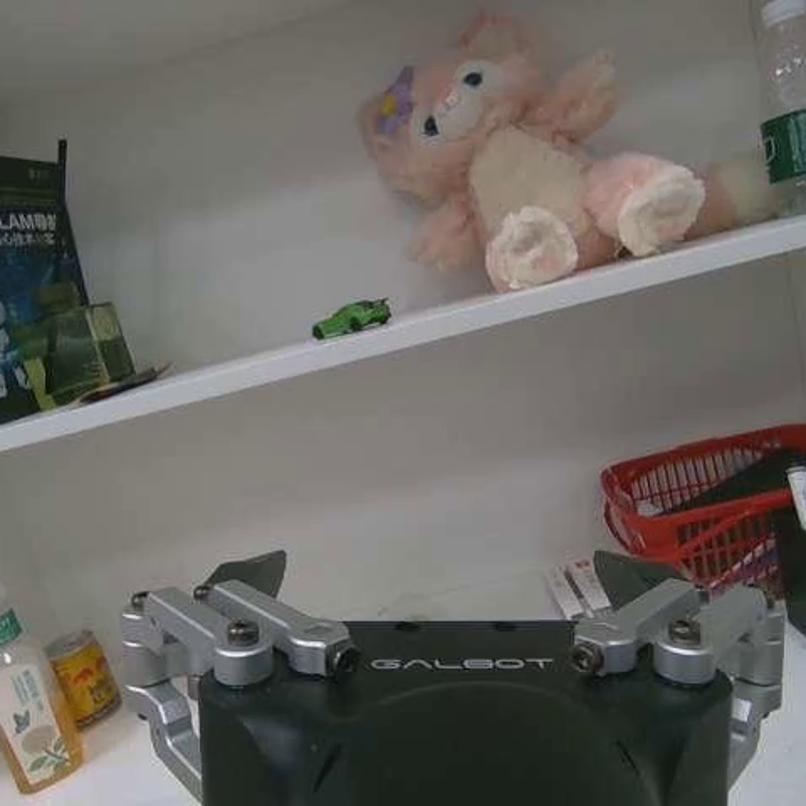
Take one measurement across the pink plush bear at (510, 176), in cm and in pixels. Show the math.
Physical span ≈ 22.2 cm
Edge pixels: (413, 246), (615, 102)
Span in pixels = √((615 − 413)² + (246 − 102)²) = 248 px
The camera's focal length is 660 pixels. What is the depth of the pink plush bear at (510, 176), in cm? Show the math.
Distance = focal length × physical span ÷ span in pixels = 660 × 22.2 ÷ 248 = 59.1 cm
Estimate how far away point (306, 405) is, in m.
0.772
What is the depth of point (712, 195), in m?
0.641
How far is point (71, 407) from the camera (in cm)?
58.6
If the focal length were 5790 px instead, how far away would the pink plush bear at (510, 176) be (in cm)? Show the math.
Distance = focal length × physical span ÷ span in pixels = 5790 × 22.2 ÷ 248 = 518.3 cm
